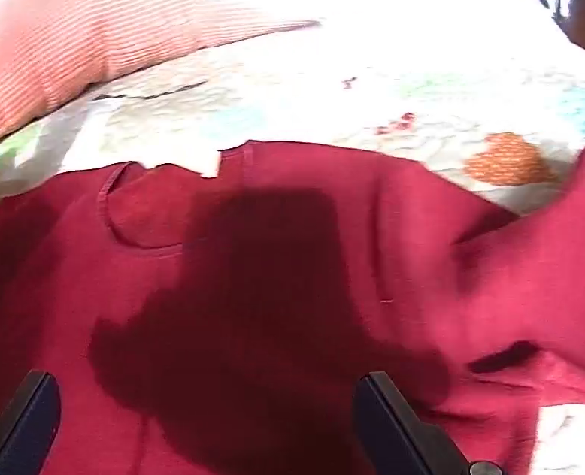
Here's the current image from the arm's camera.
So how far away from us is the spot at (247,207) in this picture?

27.6 centimetres

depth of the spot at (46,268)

26.0 centimetres

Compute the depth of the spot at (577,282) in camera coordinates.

17.9 centimetres

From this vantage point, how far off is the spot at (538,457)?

15.4 centimetres

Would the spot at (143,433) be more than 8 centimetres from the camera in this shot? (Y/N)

Y

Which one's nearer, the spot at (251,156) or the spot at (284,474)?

the spot at (284,474)

